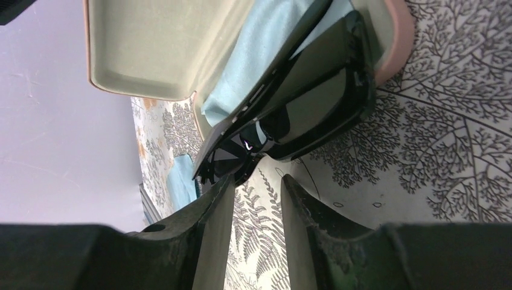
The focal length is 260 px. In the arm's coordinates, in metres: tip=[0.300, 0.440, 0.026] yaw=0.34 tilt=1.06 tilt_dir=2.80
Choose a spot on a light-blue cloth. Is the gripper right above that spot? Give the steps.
Light-blue cloth: pixel (274, 15)
Going straight down, the gripper lands at: (281, 172)
Offset right in the picture: about 0.013 m (as if seen from straight overhead; perspective puts the point's pixel left of the landing spot)
Offset up in the picture: about 0.084 m
Picture right, in the arm's axes = (cos(yaw), sin(yaw)) = (cos(0.34), sin(0.34)) = (0.943, 0.333)
Picture up, in the arm's axes = (-sin(yaw), cos(yaw)) = (-0.333, 0.943)
Move = offset right * picture right + offset up * picture up = 0.013 * (0.943, 0.333) + 0.084 * (-0.333, 0.943) = (-0.016, 0.084) m
Target = tip + move = (0.300, 0.440) + (-0.016, 0.084) = (0.284, 0.524) m
Length of the move = sqrt((-0.016)^2 + 0.084^2) = 0.086 m
Lined up (within 0.02 m)? 0.086 >= 0.02, so no
